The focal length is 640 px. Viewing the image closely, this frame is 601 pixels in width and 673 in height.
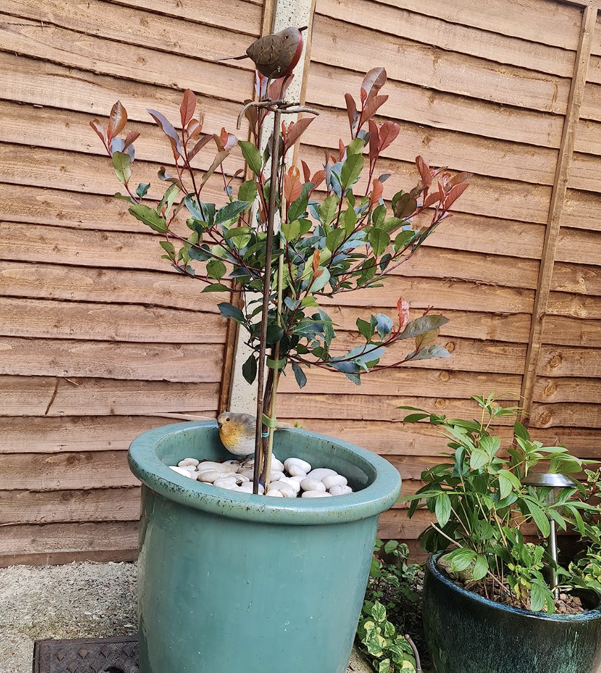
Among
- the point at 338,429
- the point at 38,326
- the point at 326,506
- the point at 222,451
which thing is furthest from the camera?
the point at 338,429

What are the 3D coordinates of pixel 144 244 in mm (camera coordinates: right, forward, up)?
(-550, 2240, 325)

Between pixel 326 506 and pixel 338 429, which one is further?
pixel 338 429

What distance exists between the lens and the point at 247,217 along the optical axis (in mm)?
2285

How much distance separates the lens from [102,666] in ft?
5.77

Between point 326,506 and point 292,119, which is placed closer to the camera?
point 326,506

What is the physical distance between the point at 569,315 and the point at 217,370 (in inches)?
62.8

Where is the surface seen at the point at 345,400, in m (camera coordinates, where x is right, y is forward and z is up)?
(0.18, 2.57, -0.26)

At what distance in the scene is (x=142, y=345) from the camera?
2.30 meters

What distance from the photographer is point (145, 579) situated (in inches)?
57.0

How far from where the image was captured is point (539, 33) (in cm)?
263

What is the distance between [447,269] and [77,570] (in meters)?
1.84

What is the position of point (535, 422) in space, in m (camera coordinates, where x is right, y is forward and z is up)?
(1.05, 2.85, -0.38)

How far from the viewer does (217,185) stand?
2.29 metres

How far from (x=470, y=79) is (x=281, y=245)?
63.1 inches

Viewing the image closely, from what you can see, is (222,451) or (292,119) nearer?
(222,451)

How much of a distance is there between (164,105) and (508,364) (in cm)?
176

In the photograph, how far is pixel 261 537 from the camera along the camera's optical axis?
4.22ft

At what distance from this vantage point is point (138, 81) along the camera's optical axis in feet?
7.05

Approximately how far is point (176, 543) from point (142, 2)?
5.71 feet

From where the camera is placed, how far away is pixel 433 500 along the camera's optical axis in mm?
1953

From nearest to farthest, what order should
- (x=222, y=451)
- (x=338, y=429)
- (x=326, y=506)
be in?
(x=326, y=506), (x=222, y=451), (x=338, y=429)

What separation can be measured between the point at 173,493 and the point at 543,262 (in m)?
2.08
